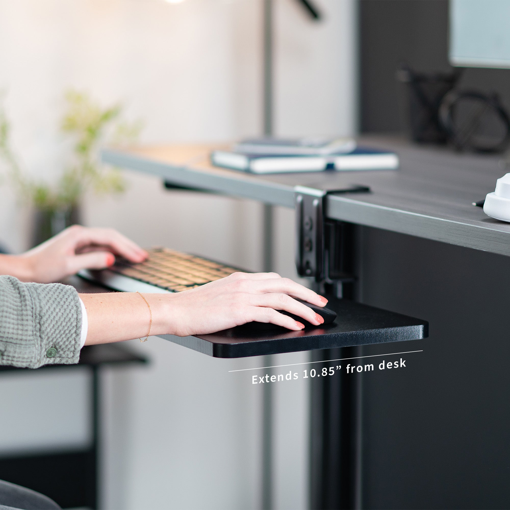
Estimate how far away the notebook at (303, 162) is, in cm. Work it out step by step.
Endpoints: (211, 162), (398, 158)
Real span ~ 26.2 cm
Apparent span = sqrt((398 - 211)**2 + (162 - 158)**2) = 187 px
Focal length ~ 1680 px
Depth = focal length * real span / apparent span = 1680 * 26.2 / 187 = 235.4 cm
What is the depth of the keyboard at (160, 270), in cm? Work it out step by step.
Endpoints: (80, 271), (240, 271)
Real span ~ 20.3 cm
Apparent span = 240 - 80 = 160 px
Depth = focal length * real span / apparent span = 1680 * 20.3 / 160 = 213.2 cm
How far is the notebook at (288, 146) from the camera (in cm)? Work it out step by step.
Endpoints: (234, 146), (356, 146)
Real span ~ 17.6 cm
Apparent span = 356 - 234 = 122 px
Depth = focal length * real span / apparent span = 1680 * 17.6 / 122 = 242.4 cm
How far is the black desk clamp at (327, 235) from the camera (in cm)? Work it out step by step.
Endpoints: (337, 188), (338, 297)
Real span ~ 14.0 cm
Apparent span = sqrt((338 - 337)**2 + (297 - 188)**2) = 109 px
Depth = focal length * real span / apparent span = 1680 * 14.0 / 109 = 215.8 cm
